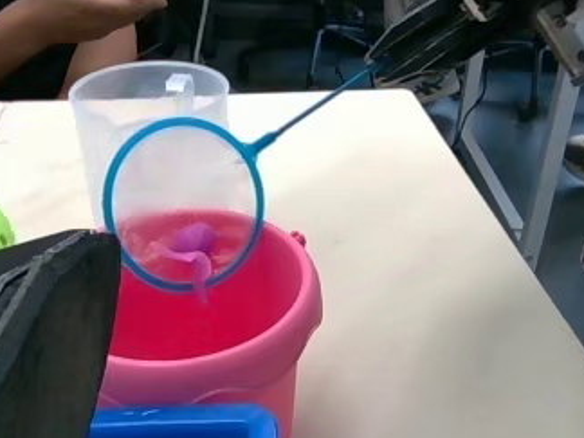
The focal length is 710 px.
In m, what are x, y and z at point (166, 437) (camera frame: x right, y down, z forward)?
(-0.041, 0.071, 0.233)

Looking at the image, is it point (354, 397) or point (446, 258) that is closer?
point (354, 397)

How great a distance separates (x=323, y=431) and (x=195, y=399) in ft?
0.371

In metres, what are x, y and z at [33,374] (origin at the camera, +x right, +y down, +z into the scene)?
(-0.025, 0.015, 0.070)

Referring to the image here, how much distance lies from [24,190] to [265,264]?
1.059ft

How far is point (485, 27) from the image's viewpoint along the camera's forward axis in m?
0.347

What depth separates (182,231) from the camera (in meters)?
0.303

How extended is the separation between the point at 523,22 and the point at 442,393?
19.2 cm

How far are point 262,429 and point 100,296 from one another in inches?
5.95

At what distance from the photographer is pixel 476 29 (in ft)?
1.139

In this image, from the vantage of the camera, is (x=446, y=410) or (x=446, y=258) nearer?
(x=446, y=410)

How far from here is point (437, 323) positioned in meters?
0.411

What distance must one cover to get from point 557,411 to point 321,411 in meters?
0.119

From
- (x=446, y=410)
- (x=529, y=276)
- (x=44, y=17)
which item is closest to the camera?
(x=446, y=410)

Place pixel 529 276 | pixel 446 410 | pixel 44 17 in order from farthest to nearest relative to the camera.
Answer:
pixel 44 17 > pixel 529 276 > pixel 446 410

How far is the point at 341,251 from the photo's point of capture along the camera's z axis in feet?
1.568

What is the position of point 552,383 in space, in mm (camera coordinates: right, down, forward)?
(138, 87, 368)

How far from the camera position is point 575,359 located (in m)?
0.384

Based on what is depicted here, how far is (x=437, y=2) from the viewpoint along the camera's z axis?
34.5 cm

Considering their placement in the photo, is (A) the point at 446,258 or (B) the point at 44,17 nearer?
(A) the point at 446,258

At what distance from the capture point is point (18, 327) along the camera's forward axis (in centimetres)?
6.9

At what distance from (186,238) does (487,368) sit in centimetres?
18.3

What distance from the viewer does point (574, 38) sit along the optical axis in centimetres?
33.5
